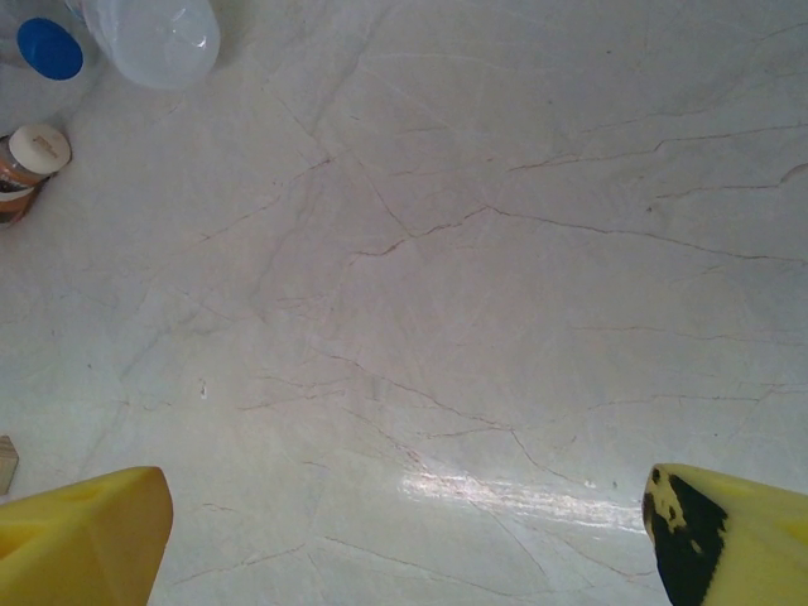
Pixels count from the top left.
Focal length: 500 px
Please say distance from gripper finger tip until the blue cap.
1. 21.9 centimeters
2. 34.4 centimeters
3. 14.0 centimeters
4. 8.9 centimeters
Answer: 2
